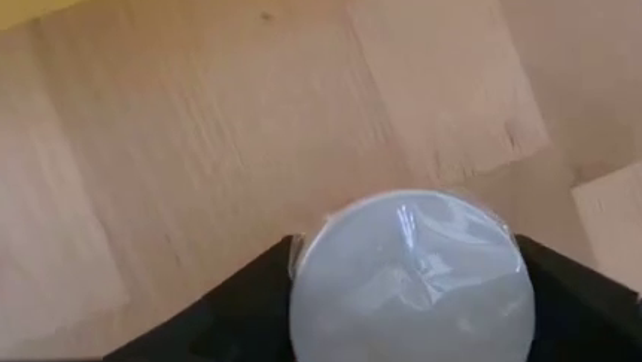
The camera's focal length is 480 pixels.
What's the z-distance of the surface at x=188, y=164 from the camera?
about 6.0 inches
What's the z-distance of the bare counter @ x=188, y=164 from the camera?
about 6.0 inches
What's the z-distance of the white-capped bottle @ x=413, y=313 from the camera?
about 3.1 inches
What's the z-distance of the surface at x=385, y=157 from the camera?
about 5.9 inches
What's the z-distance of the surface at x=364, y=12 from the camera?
about 5.9 inches
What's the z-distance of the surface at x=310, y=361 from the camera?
about 3.2 inches
